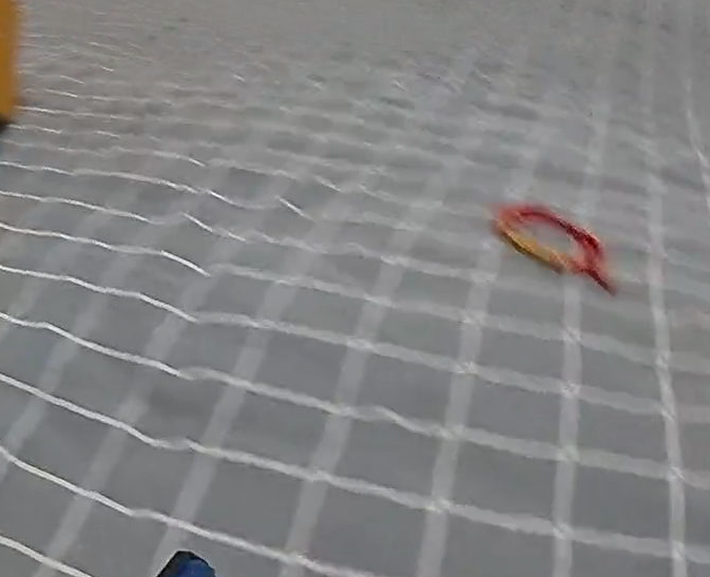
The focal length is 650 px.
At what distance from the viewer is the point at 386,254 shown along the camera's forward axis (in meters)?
0.37

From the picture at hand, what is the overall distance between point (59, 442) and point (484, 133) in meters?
0.40

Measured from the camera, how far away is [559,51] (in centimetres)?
71.7

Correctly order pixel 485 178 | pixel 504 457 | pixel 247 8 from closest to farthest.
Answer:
1. pixel 504 457
2. pixel 485 178
3. pixel 247 8

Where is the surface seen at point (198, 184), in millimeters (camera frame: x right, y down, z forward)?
(-108, -73, 435)

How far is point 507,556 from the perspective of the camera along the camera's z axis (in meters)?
0.22

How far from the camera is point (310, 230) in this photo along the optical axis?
391 millimetres

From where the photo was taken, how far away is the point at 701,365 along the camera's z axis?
0.30 meters

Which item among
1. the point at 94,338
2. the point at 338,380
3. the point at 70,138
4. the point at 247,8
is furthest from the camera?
the point at 247,8

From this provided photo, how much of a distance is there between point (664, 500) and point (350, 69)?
52.2 centimetres

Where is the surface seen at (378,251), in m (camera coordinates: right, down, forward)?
(0.013, -0.021, 0.372)

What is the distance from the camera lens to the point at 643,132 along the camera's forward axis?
0.56 m

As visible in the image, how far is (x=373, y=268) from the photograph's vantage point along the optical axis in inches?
14.18

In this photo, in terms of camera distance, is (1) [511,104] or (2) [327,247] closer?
(2) [327,247]

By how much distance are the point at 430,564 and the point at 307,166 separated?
30.8 centimetres

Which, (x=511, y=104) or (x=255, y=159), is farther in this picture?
(x=511, y=104)

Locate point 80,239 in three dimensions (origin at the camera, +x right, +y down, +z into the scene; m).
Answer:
(-0.173, -0.034, 0.383)

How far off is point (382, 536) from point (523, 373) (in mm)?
108

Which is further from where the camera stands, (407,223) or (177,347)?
(407,223)

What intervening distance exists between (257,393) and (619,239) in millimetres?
254

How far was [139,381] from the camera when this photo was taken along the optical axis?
297 mm

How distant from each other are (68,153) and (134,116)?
0.08m

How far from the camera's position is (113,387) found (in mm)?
294
